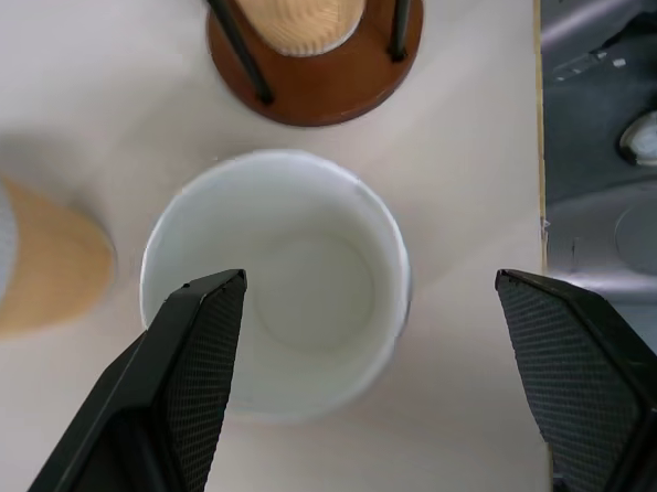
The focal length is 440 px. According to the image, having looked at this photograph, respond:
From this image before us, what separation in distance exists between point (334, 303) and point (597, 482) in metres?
0.131

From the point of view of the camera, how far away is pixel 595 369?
0.067m

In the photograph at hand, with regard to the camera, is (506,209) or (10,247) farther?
(506,209)

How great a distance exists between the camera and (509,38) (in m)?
0.210

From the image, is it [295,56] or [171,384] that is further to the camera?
[295,56]

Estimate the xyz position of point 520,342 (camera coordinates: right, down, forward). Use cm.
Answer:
(4.1, 2.1, 9.4)

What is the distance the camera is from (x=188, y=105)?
22.1cm

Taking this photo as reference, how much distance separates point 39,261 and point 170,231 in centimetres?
6.7

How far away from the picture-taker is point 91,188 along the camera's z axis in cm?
22.3

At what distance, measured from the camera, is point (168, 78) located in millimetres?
224

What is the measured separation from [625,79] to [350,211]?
0.942 m

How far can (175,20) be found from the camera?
0.744 feet

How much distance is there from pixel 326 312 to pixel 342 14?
0.130 m

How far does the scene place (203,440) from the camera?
0.240ft

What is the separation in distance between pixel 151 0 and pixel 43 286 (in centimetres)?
16.1

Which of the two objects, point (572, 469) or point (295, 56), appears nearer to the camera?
point (572, 469)

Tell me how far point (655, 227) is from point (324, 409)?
0.978 feet

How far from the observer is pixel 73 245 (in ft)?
0.584

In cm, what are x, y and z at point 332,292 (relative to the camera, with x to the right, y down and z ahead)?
(0.2, 2.1, 19.2)

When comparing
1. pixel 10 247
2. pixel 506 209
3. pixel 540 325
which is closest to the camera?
pixel 540 325

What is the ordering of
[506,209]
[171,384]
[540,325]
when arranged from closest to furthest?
[171,384] → [540,325] → [506,209]

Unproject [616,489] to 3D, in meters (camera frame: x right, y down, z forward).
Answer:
(0.043, 0.036, 0.064)

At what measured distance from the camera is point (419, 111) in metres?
0.210
